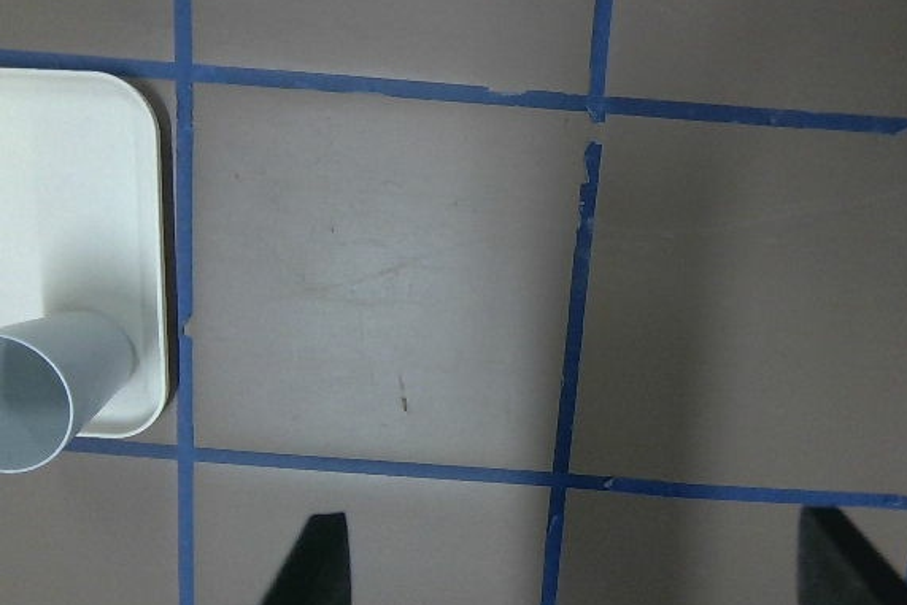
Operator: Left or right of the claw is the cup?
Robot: left
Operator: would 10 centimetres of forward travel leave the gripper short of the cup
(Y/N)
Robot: Y
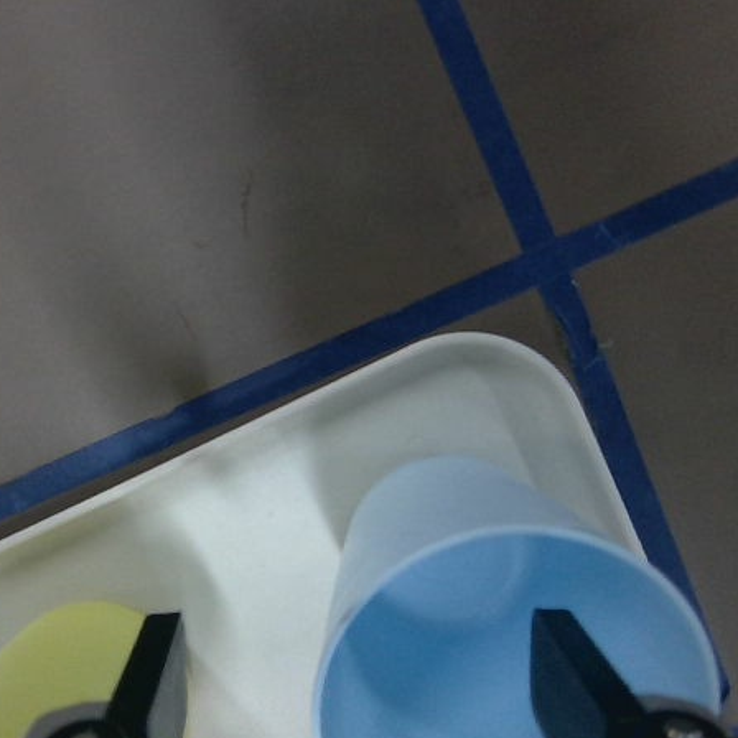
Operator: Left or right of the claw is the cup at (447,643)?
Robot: right
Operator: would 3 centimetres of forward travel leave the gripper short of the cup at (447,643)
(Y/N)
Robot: Y
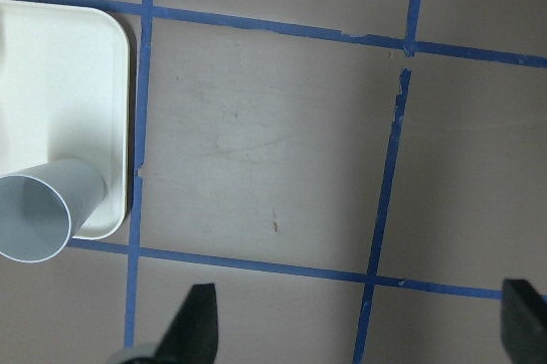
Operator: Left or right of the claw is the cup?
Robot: left
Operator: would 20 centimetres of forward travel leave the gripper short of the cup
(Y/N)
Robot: Y
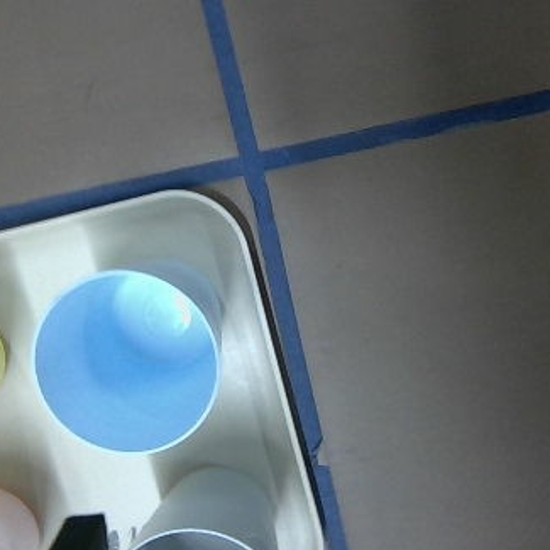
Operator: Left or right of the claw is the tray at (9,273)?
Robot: left
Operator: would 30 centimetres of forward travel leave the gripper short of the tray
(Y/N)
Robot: N
